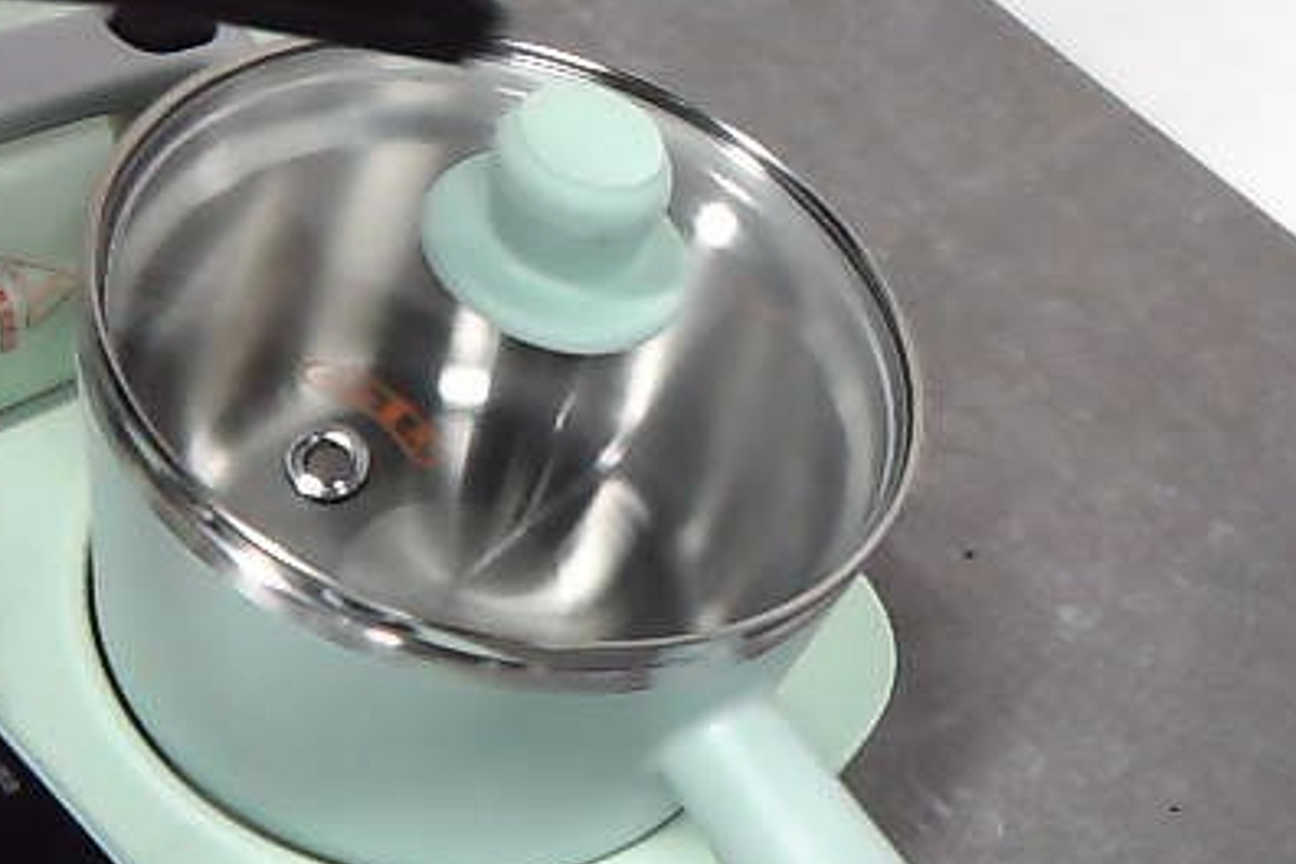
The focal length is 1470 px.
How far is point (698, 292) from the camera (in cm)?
31.3
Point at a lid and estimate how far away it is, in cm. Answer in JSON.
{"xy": [420, 476], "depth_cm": 31.5}
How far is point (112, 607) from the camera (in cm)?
28.7
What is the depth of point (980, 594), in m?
0.484
